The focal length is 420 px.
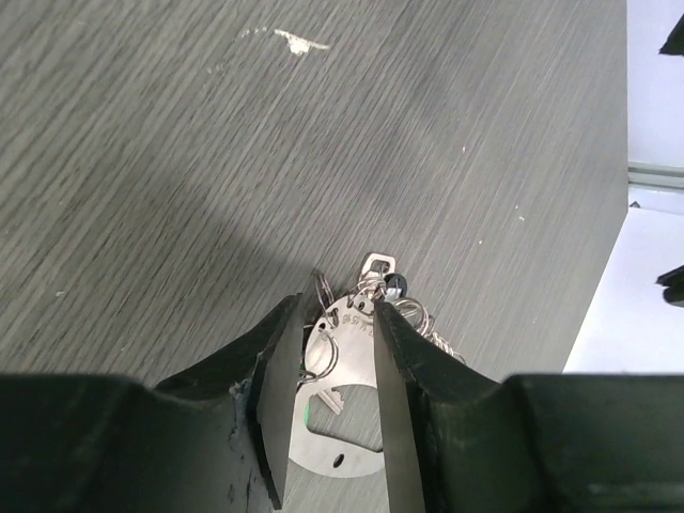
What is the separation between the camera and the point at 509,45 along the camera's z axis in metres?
0.24

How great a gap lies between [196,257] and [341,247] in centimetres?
6.7

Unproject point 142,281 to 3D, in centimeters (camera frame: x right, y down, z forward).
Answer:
(-5.8, 0.7, 12.1)

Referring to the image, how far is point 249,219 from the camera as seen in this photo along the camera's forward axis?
5.62 inches

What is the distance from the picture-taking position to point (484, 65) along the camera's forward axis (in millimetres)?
228

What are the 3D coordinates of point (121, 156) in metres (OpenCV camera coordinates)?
(-0.058, -0.026, 0.109)

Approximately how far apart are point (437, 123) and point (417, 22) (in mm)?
48

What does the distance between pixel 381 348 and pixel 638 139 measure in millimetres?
670

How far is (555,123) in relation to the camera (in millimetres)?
328

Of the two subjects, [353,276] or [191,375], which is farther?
[353,276]

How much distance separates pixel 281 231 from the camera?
15.4 cm

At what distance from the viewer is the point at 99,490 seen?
0.106ft

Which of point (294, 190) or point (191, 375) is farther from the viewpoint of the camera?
point (294, 190)

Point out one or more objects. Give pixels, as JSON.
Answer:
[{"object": "flat silvery-grey metal keyring", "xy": [347, 433]}]

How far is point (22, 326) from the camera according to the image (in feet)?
0.34

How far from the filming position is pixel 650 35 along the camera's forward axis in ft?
1.51

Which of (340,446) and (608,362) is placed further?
(608,362)

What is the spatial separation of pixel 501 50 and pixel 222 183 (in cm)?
19.1
